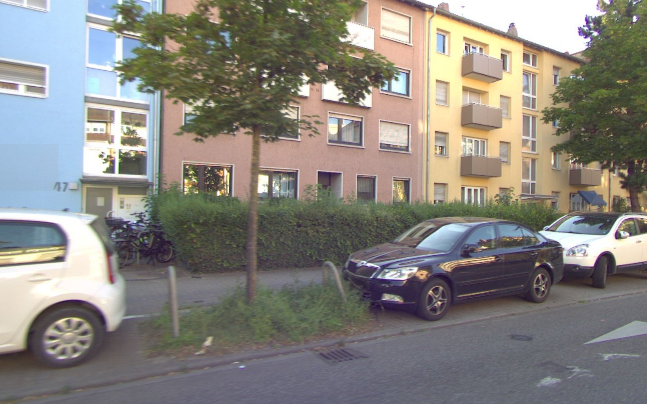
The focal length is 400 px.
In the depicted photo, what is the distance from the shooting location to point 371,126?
65.9ft

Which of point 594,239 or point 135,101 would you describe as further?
point 135,101

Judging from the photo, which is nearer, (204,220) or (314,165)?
(204,220)

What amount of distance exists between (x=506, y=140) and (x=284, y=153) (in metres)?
15.4

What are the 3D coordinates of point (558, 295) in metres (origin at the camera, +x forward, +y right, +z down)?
(7.62, 4.47, 1.71)

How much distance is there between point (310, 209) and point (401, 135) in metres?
12.6

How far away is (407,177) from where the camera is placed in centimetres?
2140

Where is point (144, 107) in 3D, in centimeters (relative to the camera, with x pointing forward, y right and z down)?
(1510, -675, -341)

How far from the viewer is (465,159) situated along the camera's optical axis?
73.4ft

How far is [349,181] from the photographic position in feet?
63.8

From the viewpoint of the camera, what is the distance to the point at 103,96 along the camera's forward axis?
47.1ft

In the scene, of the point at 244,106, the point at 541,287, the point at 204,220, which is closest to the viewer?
the point at 244,106

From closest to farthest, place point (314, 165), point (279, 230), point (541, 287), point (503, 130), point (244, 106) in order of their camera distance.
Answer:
point (244, 106) → point (541, 287) → point (279, 230) → point (314, 165) → point (503, 130)

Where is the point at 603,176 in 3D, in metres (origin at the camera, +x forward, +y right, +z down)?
(30.78, 21.50, -1.87)

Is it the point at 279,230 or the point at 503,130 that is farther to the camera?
the point at 503,130

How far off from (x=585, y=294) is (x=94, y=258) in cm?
837

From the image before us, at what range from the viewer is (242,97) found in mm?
5360

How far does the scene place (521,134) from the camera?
26.5 m

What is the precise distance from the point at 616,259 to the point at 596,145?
3817mm

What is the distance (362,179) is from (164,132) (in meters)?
9.65

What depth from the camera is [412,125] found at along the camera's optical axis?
70.4 feet

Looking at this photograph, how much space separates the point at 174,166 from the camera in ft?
50.7

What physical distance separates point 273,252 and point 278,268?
0.38 m
